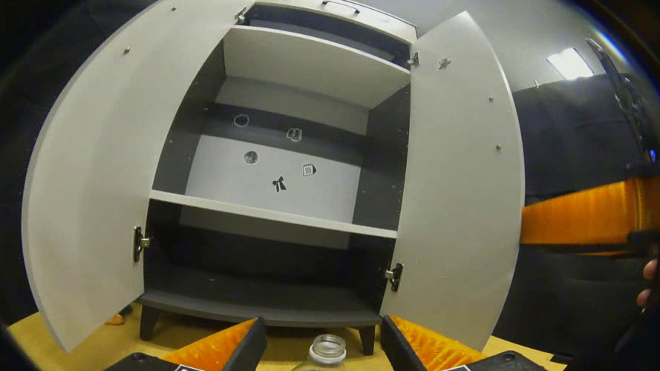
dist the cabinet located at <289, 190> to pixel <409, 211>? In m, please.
0.338 meters.
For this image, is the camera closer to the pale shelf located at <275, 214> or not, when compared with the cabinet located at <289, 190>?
Yes.
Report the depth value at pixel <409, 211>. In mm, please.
431 millimeters.
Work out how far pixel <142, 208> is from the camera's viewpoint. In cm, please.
26.5 centimeters.
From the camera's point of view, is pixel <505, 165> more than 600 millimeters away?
No.
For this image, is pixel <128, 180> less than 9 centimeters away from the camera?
No.
